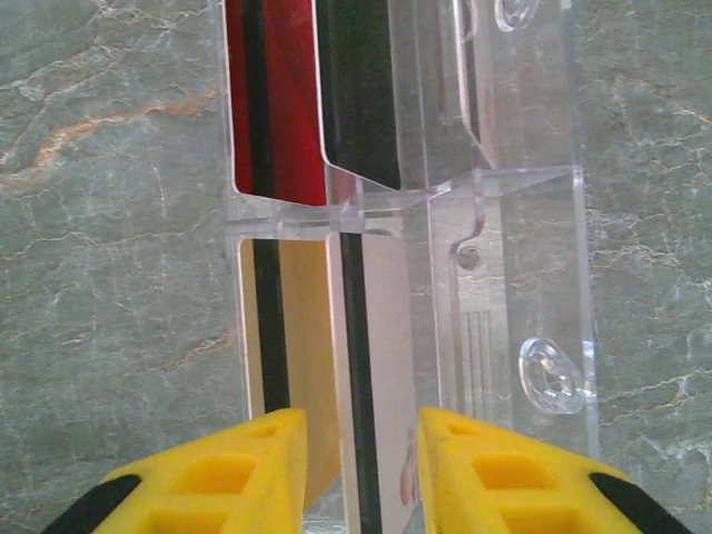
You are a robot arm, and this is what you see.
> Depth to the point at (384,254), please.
roughly 12.6 cm
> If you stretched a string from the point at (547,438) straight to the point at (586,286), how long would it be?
roughly 6.9 cm
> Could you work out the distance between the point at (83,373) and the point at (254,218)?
roughly 10.0 cm
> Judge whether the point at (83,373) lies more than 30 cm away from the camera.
no
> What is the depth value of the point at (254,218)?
roughly 18.7 cm
